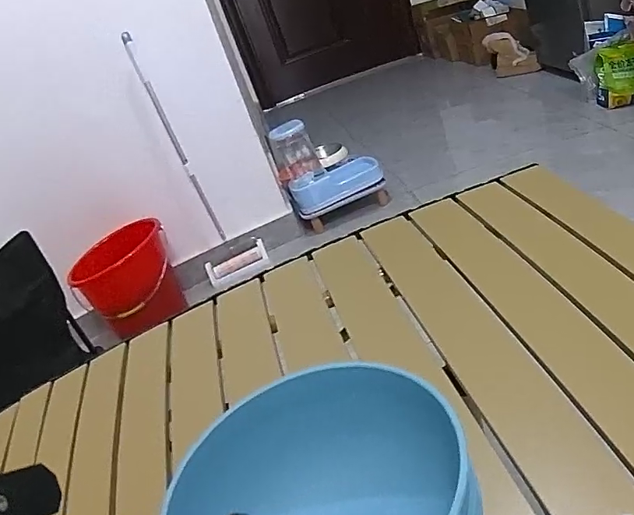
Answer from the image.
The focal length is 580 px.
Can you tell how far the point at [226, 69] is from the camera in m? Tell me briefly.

1.67 meters or so.

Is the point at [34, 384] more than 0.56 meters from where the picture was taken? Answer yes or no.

Yes.

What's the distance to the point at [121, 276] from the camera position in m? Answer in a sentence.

The camera is 1.56 meters from the point at [121, 276].

